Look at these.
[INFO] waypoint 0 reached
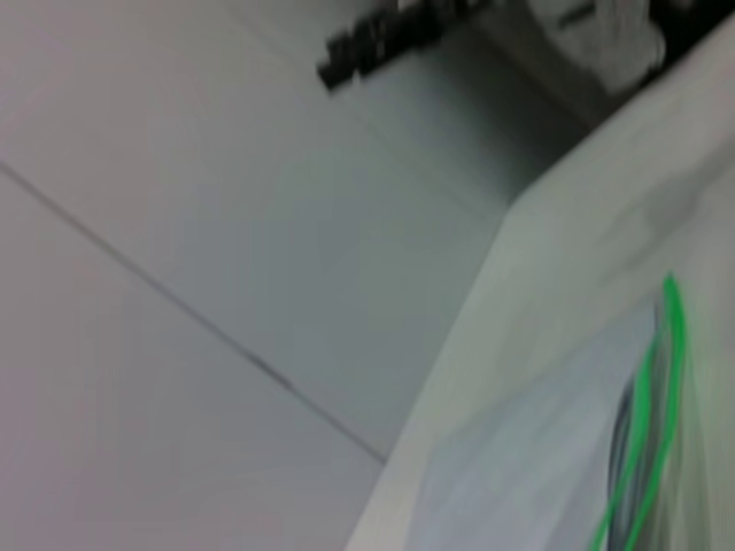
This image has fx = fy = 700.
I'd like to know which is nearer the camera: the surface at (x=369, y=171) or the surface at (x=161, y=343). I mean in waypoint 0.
the surface at (x=161, y=343)
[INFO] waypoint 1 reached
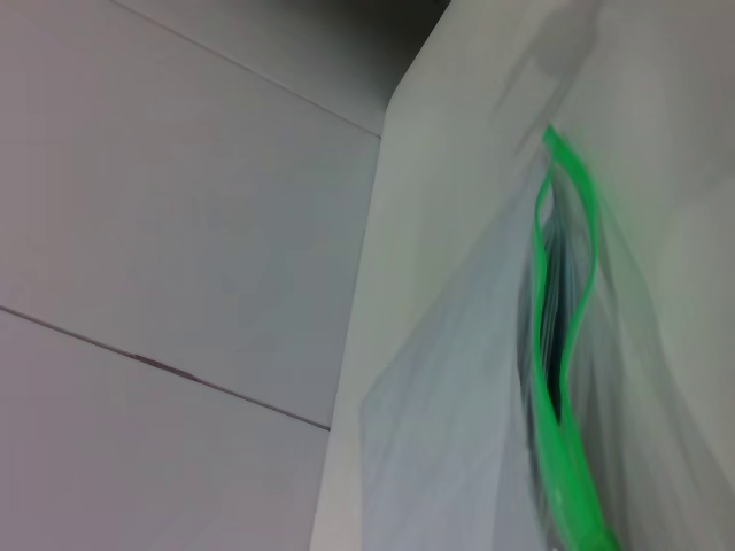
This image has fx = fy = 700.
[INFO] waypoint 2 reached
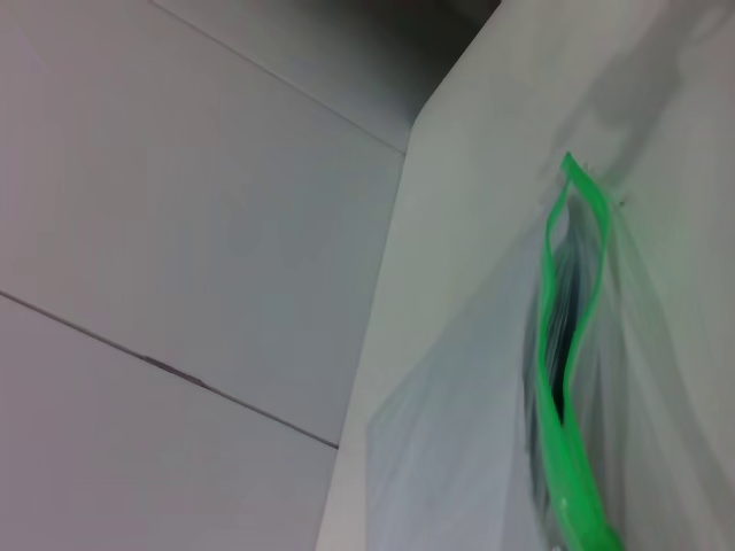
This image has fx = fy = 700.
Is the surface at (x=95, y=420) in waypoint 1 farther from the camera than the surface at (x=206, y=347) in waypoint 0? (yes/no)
no
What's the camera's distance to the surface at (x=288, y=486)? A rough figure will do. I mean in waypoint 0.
592 mm
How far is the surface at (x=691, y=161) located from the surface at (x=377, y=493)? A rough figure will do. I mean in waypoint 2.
274 mm
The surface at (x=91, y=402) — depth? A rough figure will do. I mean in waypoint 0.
545 mm
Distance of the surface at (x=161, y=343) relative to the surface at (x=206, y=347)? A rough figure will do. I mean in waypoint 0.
39 mm
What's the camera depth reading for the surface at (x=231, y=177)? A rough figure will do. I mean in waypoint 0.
712 mm
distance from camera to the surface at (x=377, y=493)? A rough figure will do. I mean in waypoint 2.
449 mm
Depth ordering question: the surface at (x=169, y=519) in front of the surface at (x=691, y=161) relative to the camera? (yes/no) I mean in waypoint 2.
no
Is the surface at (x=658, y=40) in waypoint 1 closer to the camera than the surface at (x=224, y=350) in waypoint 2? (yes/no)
yes
